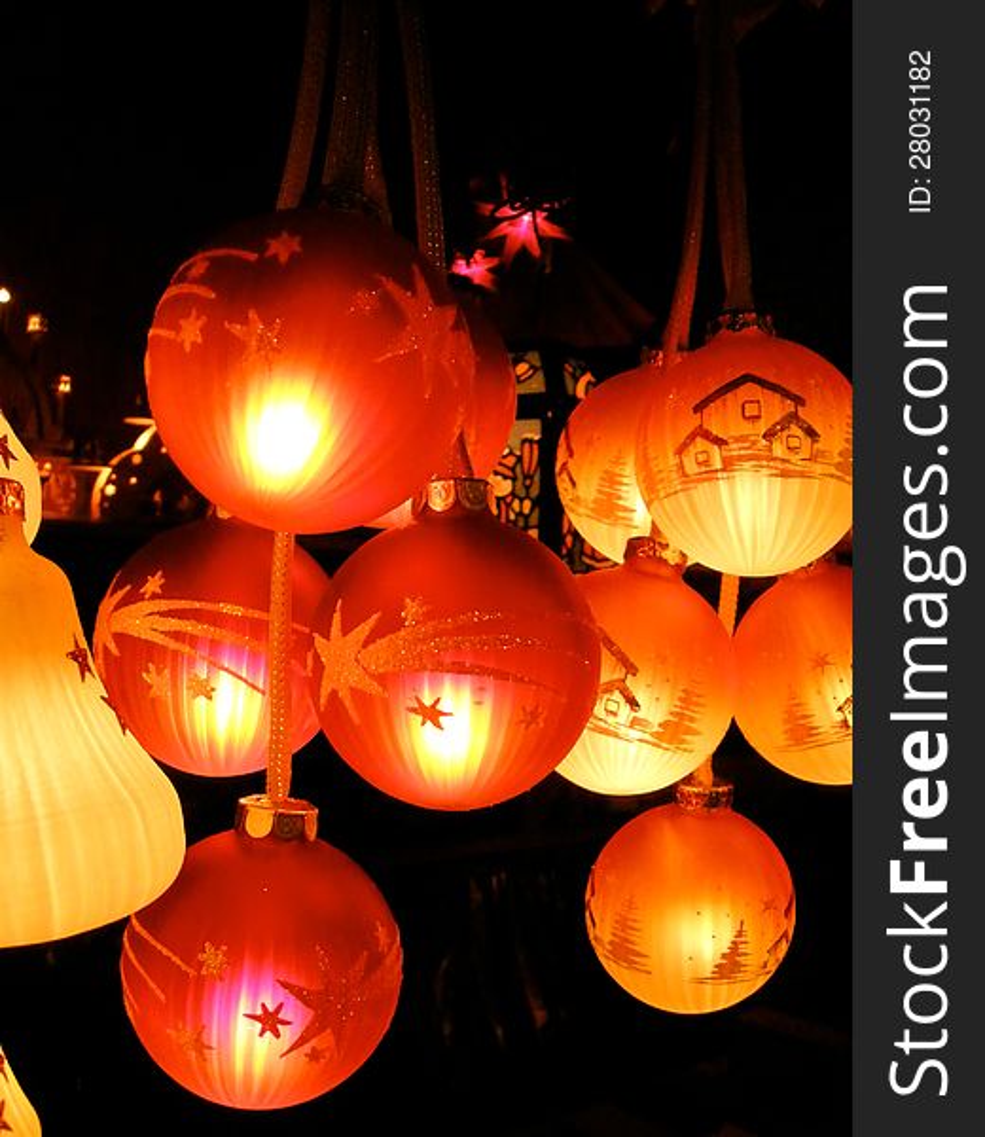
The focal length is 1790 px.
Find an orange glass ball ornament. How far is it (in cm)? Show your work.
Location: (309, 368)
Opposite edges: (188, 478), (427, 262)
Size in the image = √((427 - 188)² + (478 - 262)²) = 322 px
Real size ≈ 10.0 cm
Depth = focal length · real size / size in the image = 1790 · 10.0 / 322 = 55.6 cm
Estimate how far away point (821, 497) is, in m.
0.676
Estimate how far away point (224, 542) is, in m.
0.654
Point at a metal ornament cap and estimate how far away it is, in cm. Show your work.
Location: (451, 497)
Opposite edges: (413, 501), (489, 491)
Size in the image = √((489 - 413)² + (501 - 491)²) = 77 px
Real size ≈ 2.6 cm
Depth = focal length · real size / size in the image = 1790 · 2.6 / 77 = 60.4 cm
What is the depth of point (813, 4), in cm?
87.3
